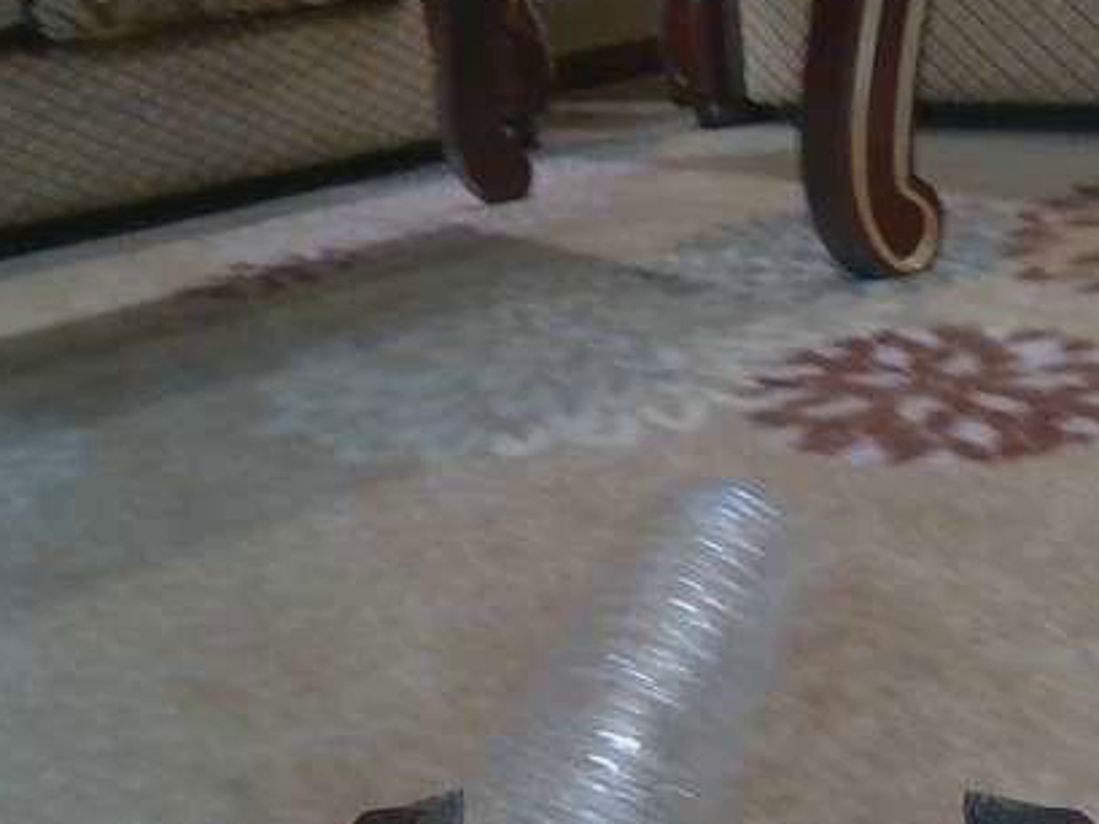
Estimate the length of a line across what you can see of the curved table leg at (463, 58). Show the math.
Real size ~ 9.2 cm
Edges: (433, 61), (509, 55)
Size in pixels = sqrt((509 - 433)**2 + (61 - 55)**2) = 76 px
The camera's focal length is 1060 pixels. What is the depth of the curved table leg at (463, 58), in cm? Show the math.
Distance from the camera = focal length * real size / size in pixels = 1060 * 9.2 / 76 = 128.3 cm
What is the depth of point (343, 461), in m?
0.598
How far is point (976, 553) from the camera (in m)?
0.419
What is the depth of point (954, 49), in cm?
123.2
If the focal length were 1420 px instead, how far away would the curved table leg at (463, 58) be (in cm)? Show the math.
Distance from the camera = focal length * real size / size in pixels = 1420 * 9.2 / 76 = 171.9 cm
